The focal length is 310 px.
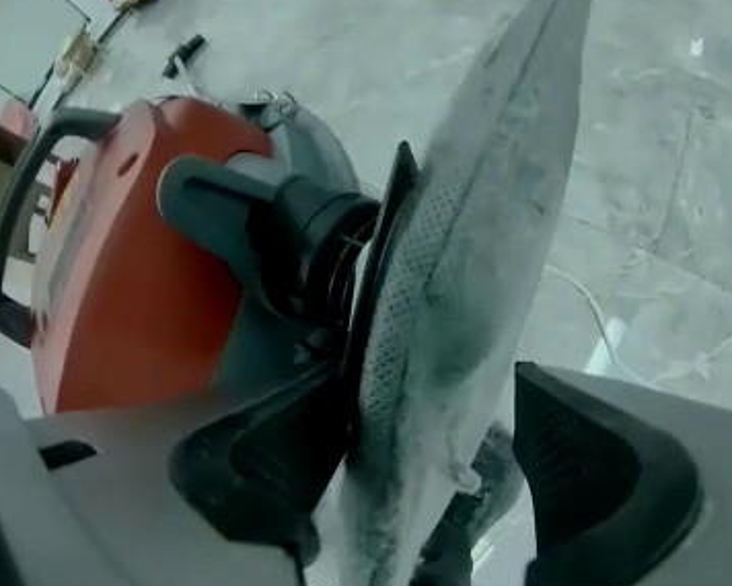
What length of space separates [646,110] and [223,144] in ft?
2.090

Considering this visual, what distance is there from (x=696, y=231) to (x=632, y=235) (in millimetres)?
109

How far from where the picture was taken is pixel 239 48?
0.945 metres

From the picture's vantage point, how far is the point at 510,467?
0.387 meters

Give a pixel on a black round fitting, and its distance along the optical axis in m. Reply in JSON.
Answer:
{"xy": [264, 227], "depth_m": 0.123}

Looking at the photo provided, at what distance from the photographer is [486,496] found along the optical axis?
1.247ft

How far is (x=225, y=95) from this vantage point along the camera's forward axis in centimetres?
89.3

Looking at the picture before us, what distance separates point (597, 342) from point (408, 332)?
433mm

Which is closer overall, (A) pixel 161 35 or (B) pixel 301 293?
(B) pixel 301 293

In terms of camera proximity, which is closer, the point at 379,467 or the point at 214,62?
the point at 379,467

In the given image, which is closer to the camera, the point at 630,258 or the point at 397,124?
the point at 630,258

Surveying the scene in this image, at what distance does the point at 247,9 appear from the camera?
1.027 metres

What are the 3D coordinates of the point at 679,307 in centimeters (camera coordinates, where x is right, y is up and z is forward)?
(43.7, -4.8, 31.7)

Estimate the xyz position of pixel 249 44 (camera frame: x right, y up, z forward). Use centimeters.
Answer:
(-47.8, 88.1, 91.5)

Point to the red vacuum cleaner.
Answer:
(120,268)

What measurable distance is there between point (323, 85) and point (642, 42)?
0.761 metres

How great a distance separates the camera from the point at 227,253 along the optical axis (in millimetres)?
123

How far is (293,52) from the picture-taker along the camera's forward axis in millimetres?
781

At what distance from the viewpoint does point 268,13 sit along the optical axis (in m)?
0.925
